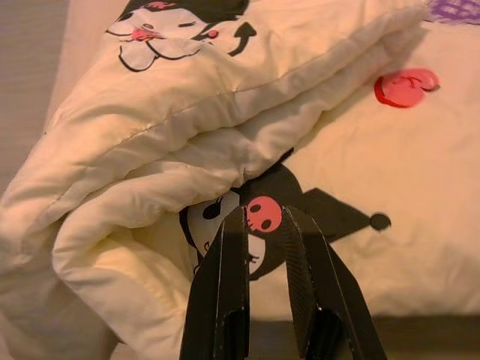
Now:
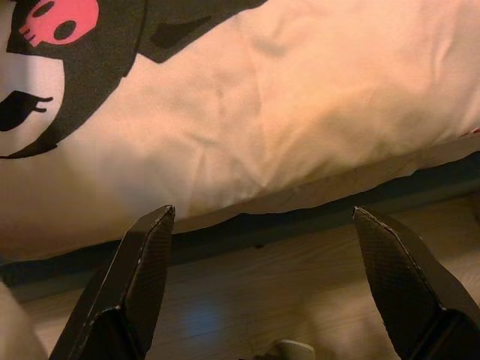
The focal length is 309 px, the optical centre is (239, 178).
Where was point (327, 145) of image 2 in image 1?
[385, 303]
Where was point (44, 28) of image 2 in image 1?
[257, 221]
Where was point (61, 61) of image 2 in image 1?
[264, 240]
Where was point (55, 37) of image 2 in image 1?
[262, 227]
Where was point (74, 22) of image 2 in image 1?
[270, 221]
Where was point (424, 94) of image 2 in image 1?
[440, 291]
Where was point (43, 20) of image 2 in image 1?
[255, 216]
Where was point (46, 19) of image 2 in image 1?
[257, 216]
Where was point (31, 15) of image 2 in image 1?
[249, 209]
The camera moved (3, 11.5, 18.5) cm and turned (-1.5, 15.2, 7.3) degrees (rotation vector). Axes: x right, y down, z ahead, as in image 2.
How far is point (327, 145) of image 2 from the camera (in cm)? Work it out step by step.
Same point in image 1: (385, 303)
Lens distortion: small
With the camera's turn undone = (385, 303) rotated by (1.5, -15.2, -7.3) degrees = (306, 271)
Shift in y = 271 − 145 = 126 px
Pixels from centre = 271 − 178 = 93 px
Depth = (focal length × move down − pixels from centre × move ahead) ÷ shift = (309 × 11.5 − 93 × 18.5) ÷ 126 = (3553.5 − 1720.5) ÷ 126 = 1833 ÷ 126 = 14.5 cm
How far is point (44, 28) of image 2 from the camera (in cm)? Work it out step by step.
Same point in image 1: (257, 221)
Lens distortion: small
With the camera's turn undone = (257, 221) rotated by (1.5, -15.2, -7.3) degrees = (179, 216)
Shift in y = 216 − 28 = 188 px
Pixels from centre = 216 − 178 = 38 px
Depth = (focal length × move down − pixels from centre × move ahead) ÷ shift = (309 × 11.5 − 38 × 18.5) ÷ 188 = (3553.5 − 703) ÷ 188 = 2850.5 ÷ 188 = 15.2 cm
